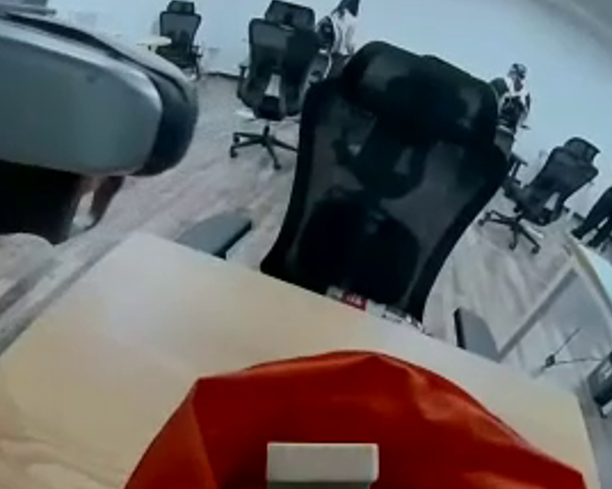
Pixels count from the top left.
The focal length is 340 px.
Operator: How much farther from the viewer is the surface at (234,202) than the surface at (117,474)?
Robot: 221 centimetres
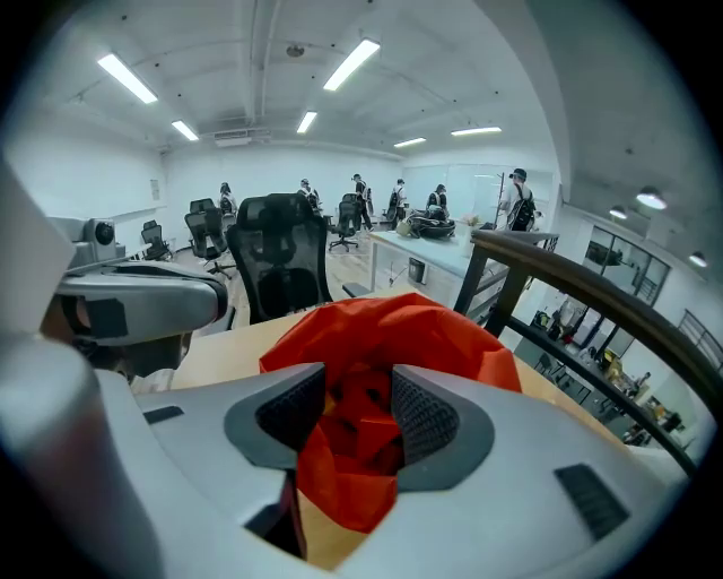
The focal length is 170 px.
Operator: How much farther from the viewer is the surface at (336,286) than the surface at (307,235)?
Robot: 140 centimetres
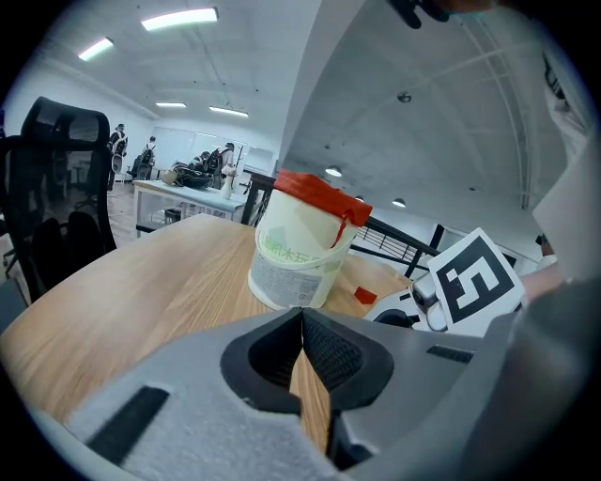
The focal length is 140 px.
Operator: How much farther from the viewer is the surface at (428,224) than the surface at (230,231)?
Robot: 391 centimetres
